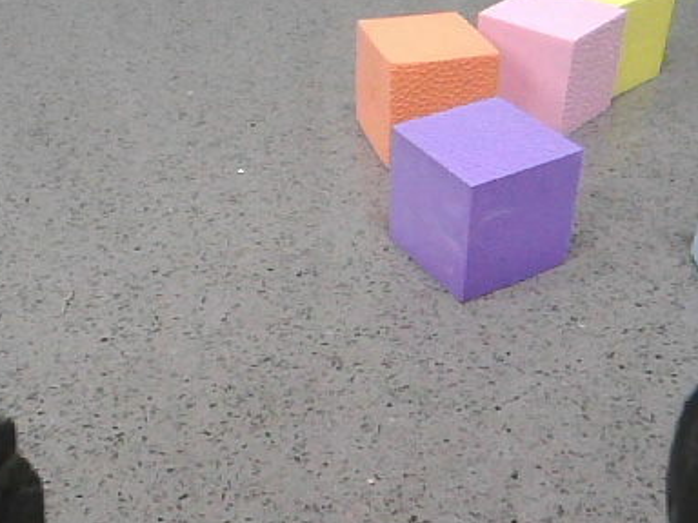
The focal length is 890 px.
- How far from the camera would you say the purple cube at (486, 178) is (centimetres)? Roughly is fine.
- 35 cm
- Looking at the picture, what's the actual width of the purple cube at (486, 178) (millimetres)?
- 82 mm
